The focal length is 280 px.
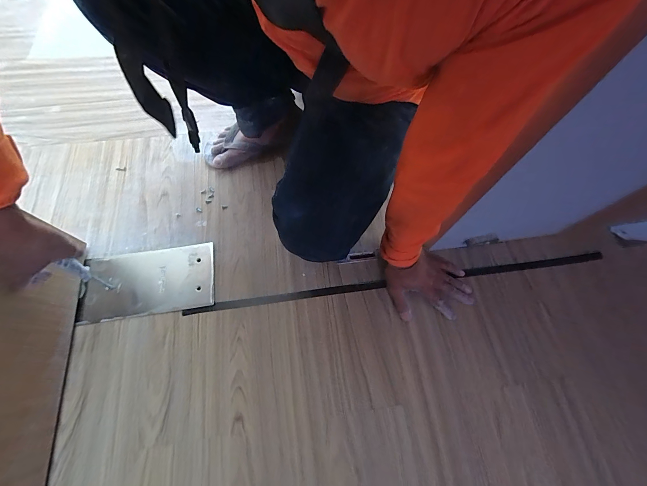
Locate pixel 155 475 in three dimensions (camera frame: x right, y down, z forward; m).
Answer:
(-0.258, 0.358, 0.440)

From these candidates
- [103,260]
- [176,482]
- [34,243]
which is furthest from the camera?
[103,260]

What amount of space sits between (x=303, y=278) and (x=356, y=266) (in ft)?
0.365

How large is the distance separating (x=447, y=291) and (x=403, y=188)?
26.7 cm

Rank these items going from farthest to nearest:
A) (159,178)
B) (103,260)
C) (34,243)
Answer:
1. (159,178)
2. (103,260)
3. (34,243)

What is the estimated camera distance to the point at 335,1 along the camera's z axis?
22.1 cm

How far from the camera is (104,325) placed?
521 millimetres

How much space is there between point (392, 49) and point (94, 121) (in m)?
0.781

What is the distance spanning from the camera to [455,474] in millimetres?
458

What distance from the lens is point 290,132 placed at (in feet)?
2.261

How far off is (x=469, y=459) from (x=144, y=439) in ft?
1.723

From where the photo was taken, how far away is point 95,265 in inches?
22.12

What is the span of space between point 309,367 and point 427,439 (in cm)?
22.6

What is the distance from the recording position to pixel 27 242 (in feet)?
1.097

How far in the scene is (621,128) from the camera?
0.468 metres

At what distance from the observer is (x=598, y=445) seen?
47.6 centimetres

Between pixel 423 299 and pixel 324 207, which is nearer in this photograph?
pixel 324 207

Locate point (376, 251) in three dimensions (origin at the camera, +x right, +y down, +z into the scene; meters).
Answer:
(0.111, 0.017, 0.598)

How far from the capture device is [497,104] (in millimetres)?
247

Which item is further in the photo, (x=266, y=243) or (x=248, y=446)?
(x=266, y=243)

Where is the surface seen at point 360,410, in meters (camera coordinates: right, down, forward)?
(0.062, 0.283, 0.483)

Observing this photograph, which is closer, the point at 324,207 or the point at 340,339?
the point at 324,207

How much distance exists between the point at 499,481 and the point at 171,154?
0.895m
